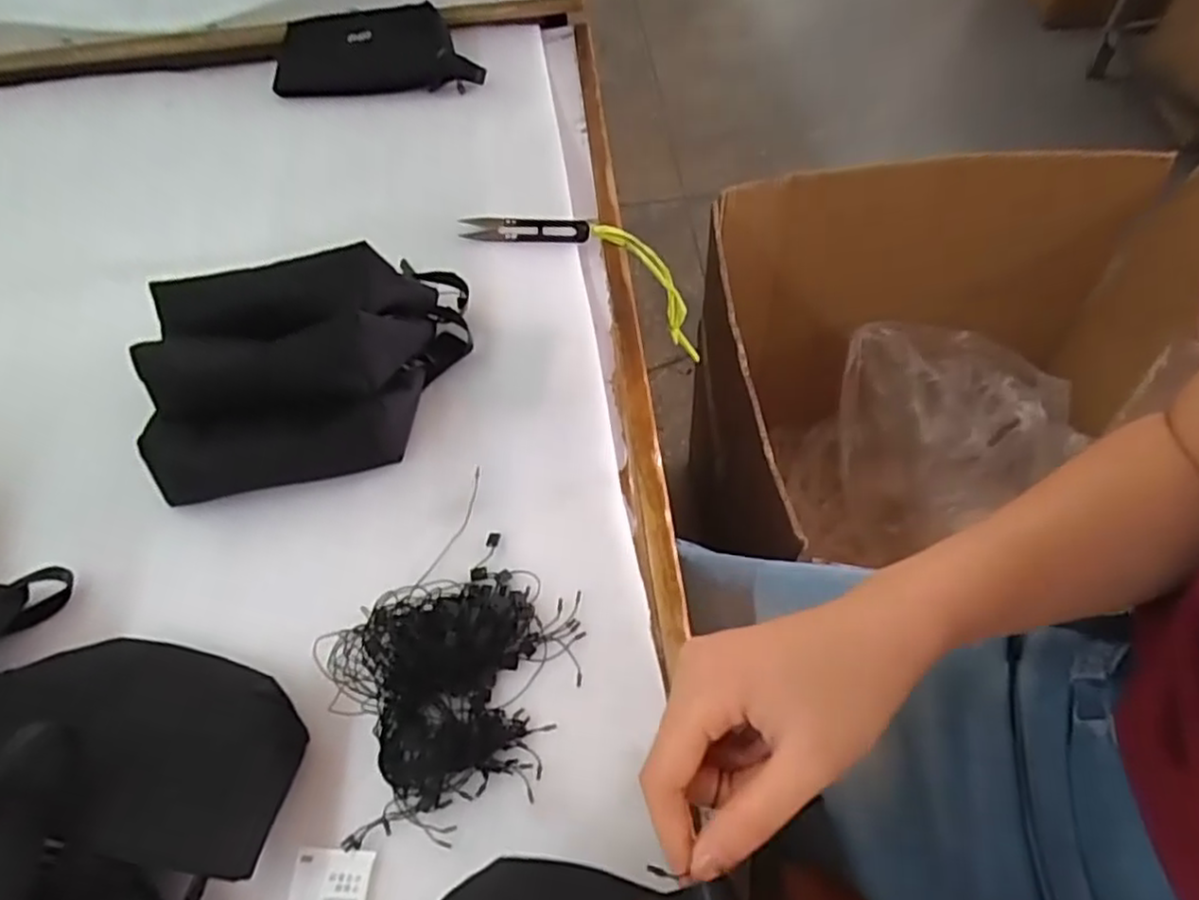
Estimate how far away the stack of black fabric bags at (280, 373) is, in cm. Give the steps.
Edges: (130, 359), (469, 292)
True size ≈ 22.9 cm
Size in pixels = sqrt((469 - 130)^2 + (359 - 292)^2) = 346 px
Focal length ≈ 720 px
Distance from the camera = focal length * true size / size in pixels = 720 * 22.9 / 346 = 47.7 cm
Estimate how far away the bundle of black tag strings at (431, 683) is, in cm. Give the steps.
Edges: (477, 468), (477, 799)
True size ≈ 17.7 cm
Size in pixels = 799 - 468 = 331 px
Distance from the camera = focal length * true size / size in pixels = 720 * 17.7 / 331 = 38.5 cm
